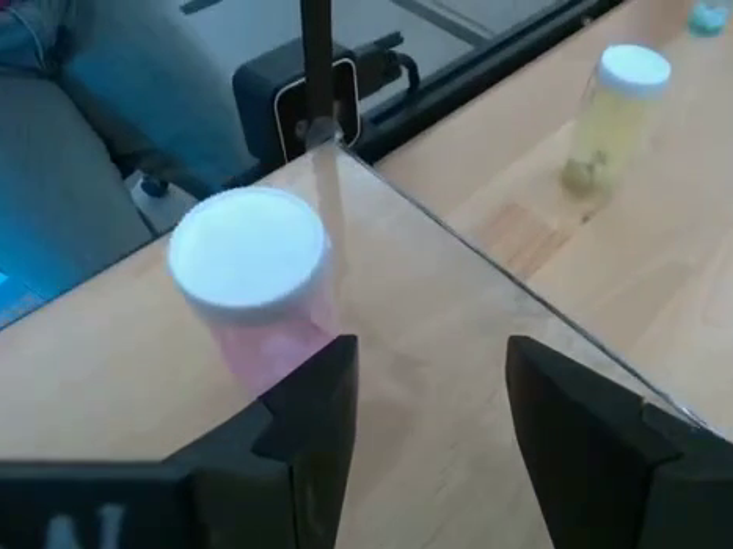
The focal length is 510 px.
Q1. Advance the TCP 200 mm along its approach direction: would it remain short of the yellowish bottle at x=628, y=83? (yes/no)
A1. no

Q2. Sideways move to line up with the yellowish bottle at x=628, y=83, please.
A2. 84 mm to the right

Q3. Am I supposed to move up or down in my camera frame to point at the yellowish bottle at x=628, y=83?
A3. up

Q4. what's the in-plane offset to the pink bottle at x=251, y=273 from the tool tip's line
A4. 33 mm to the left and 26 mm up

